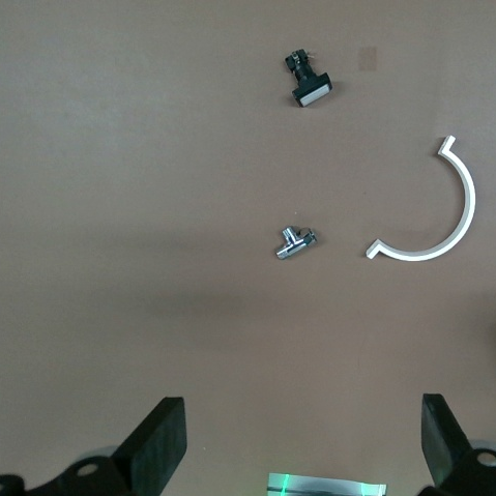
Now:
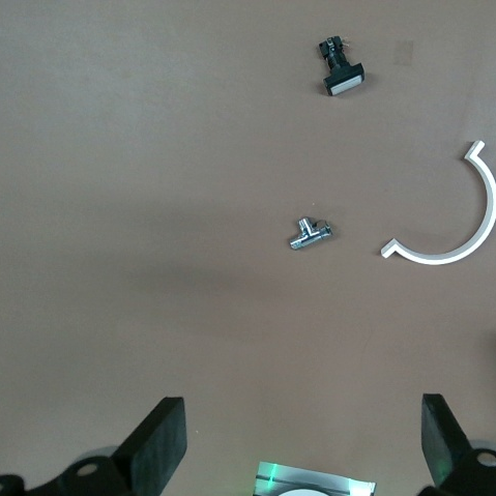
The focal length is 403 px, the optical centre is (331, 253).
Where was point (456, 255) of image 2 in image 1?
[439, 249]
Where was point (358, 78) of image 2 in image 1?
[326, 87]
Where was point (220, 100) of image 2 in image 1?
[195, 122]
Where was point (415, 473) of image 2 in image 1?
[423, 473]
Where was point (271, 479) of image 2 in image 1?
[284, 490]
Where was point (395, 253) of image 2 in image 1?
[379, 253]
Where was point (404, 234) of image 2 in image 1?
[387, 234]
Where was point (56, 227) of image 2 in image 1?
[49, 259]
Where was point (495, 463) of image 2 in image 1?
on the gripper
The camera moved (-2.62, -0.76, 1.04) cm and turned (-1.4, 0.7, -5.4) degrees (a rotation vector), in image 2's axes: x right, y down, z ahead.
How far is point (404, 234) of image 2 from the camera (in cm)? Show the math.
Same point in image 1: (387, 234)
Lens distortion: small
Without the rotation = (387, 234) rotated by (1.4, -0.7, 5.4) degrees = (384, 229)
Shift in x = 384 − 404 = -20 px
Pixels from centre = 384 − 331 = 53 px
Depth = (focal length × move right − pixels from centre × move ahead) ÷ shift = (403 × (-2.62) − 53 × 1.04) ÷ (-20) = (-1055.86 − 55.12) ÷ (-20) = -1110.98 ÷ (-20) = 55.5 cm
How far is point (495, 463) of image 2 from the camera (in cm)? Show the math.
Same point in image 1: it moves with the camera, so can't triangulate
Depth by eye ≈ 10.1 cm
